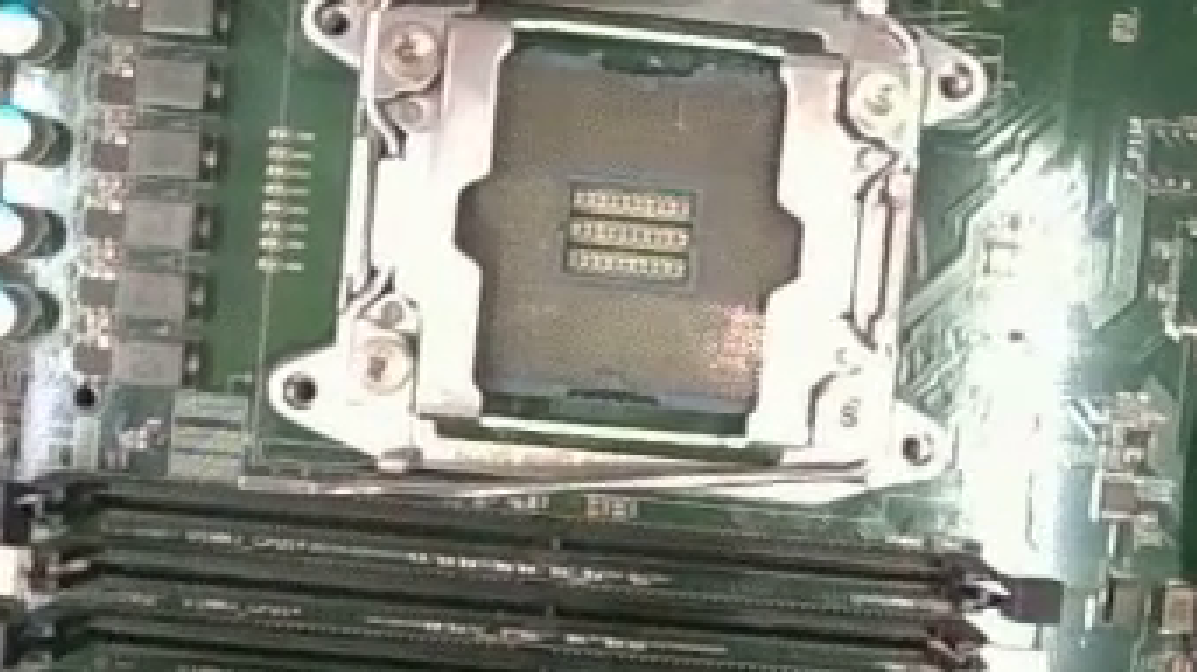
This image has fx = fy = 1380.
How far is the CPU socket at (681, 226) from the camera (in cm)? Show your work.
True size ≈ 8.3 cm
Opposite edges: (352, 206), (907, 241)
Apparent size = √((907 − 352)² + (241 − 206)²) = 556 px
Distance = focal length × true size ÷ apparent size = 1380 × 8.3 ÷ 556 = 20.6 cm
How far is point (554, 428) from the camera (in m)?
0.204
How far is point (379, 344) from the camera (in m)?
0.203
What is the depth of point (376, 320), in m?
0.207
